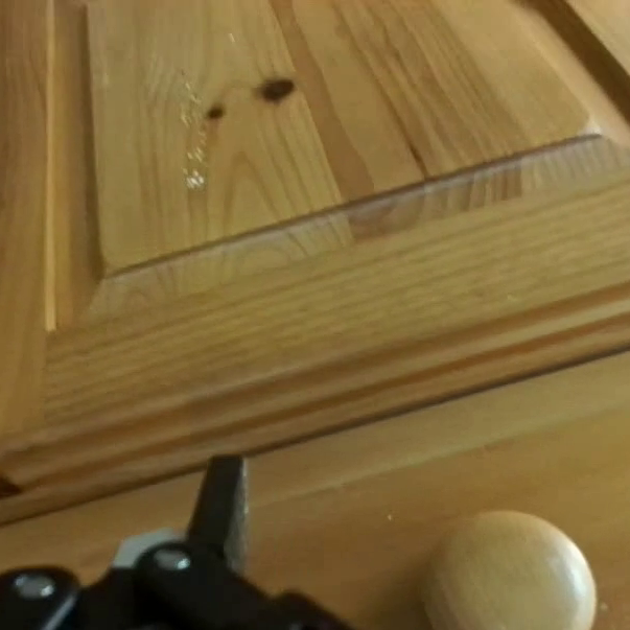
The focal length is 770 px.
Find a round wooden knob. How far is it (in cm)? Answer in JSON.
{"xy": [515, 584], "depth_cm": 20.7}
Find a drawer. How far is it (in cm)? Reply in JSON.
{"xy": [371, 532], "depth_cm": 24.8}
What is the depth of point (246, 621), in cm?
9.4
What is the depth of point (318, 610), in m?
0.096
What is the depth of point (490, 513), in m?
0.225
